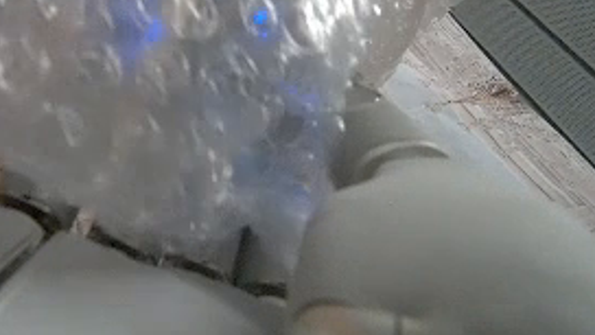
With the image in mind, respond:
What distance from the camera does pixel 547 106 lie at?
0.953 metres

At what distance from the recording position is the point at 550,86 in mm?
952

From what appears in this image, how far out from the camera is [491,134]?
0.775m

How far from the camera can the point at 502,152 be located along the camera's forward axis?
0.753 m

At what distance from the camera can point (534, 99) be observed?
3.010 feet

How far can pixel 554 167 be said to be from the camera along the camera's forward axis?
76.4 centimetres

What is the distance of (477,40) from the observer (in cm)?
102.4
